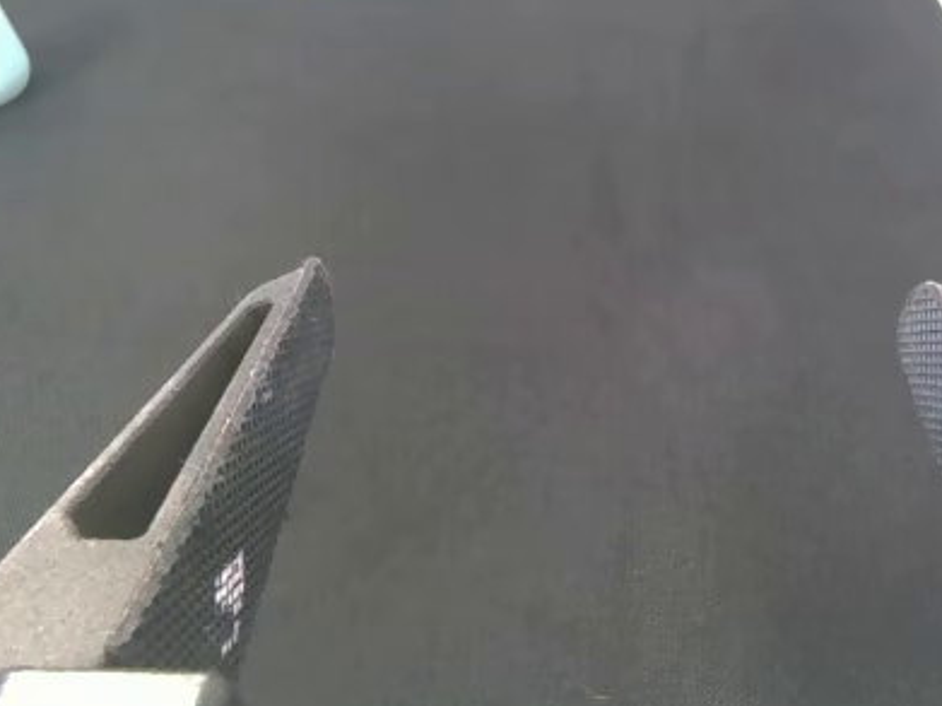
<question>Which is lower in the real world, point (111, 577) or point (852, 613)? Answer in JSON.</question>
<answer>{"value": "point (852, 613)"}</answer>
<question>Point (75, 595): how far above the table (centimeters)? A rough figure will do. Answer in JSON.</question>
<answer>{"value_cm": 21}</answer>
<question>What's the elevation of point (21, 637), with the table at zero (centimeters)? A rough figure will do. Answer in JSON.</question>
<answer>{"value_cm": 21}</answer>
